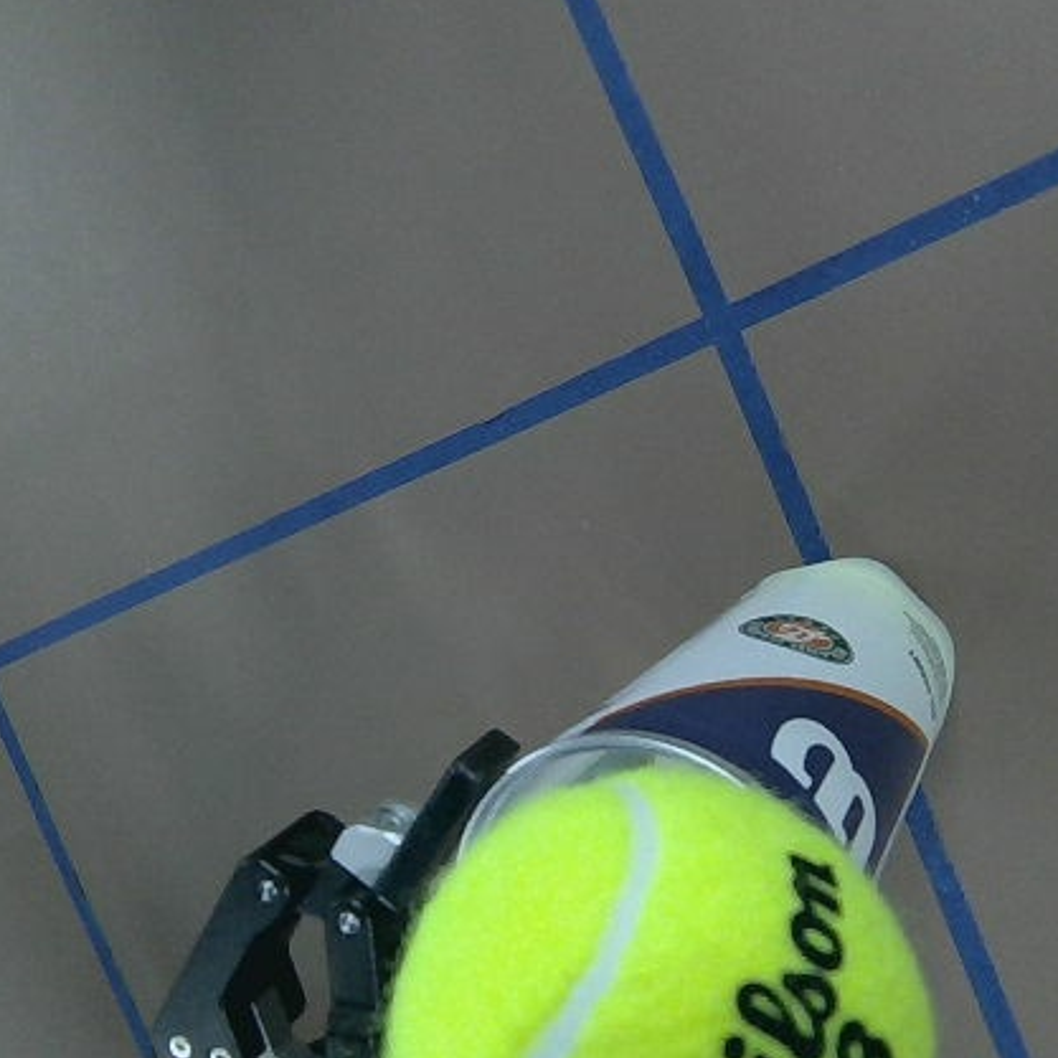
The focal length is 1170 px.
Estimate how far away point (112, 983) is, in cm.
57.4
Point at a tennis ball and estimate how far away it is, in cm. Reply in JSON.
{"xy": [655, 983], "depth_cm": 11.8}
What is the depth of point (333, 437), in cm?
46.4
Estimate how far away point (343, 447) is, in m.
0.463
